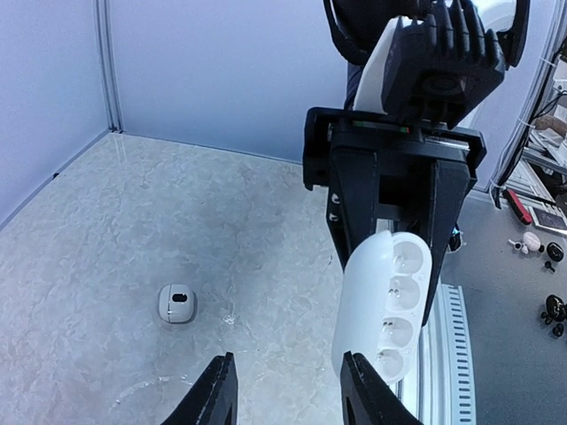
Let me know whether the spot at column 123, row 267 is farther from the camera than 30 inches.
No.
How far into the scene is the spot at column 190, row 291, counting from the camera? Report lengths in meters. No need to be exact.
Approximately 0.39 meters.
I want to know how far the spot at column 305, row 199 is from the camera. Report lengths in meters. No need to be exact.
That's 0.58 meters.
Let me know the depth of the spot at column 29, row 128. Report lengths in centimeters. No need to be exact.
49 centimeters from the camera.
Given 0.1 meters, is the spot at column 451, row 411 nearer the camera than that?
No.
